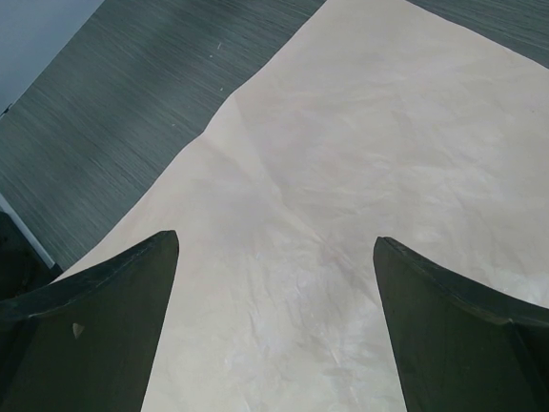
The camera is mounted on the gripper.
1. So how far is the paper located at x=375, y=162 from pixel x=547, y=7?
~9.1 inches
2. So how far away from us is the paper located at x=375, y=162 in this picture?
~14.3 inches
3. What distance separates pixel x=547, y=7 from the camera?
~14.1 inches
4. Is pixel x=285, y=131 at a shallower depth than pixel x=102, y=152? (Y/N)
Y
